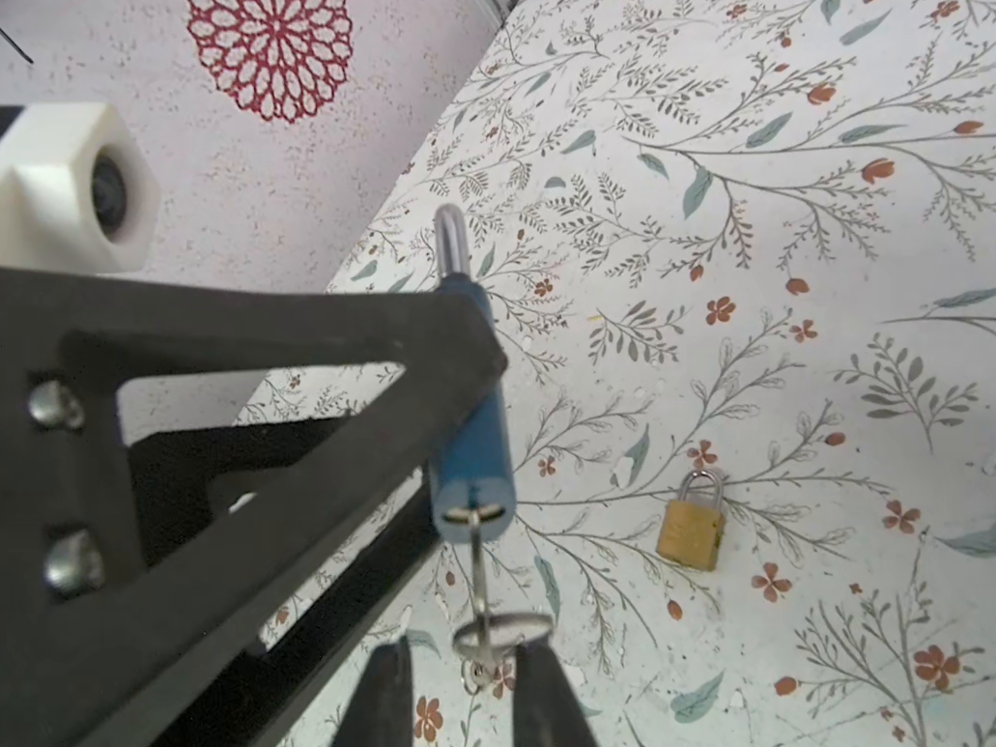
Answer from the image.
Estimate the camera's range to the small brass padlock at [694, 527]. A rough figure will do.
Approximately 11 inches.
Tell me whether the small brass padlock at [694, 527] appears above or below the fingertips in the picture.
Above.
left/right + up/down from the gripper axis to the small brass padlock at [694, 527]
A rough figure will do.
4 inches right, then 5 inches down.
